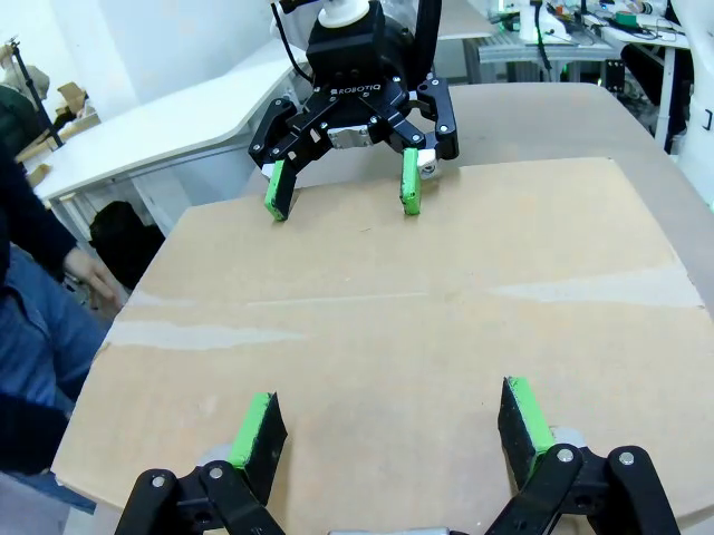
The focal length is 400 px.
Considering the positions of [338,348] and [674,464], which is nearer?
[674,464]

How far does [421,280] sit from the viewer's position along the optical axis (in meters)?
0.209

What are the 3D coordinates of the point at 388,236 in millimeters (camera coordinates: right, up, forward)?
(25, 24, 243)

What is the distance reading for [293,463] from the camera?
0.488 feet

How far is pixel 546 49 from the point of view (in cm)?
110.8

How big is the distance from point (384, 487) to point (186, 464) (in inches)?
3.51

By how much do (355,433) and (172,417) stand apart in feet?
0.307

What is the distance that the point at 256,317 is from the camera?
0.216 metres

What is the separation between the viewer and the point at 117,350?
0.727ft

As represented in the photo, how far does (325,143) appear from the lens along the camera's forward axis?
0.325 m

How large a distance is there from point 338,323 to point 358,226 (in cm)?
8.0

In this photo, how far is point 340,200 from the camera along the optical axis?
0.294m

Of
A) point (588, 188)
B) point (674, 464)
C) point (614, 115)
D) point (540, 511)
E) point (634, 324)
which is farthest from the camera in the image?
point (614, 115)

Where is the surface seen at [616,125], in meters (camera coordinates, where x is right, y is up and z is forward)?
(0.385, 0.217, 0.465)

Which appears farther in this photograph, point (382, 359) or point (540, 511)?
point (382, 359)

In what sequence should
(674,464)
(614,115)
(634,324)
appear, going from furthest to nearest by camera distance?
(614,115) > (634,324) > (674,464)

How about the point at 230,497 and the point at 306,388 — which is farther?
the point at 306,388

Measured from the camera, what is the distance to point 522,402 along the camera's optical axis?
0.376 ft

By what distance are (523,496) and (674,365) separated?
0.401 feet

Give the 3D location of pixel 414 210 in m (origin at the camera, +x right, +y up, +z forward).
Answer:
(0.042, 0.042, 0.250)

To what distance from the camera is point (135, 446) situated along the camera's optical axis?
172mm

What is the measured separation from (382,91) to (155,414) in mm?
272

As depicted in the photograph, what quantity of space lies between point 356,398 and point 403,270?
0.080m
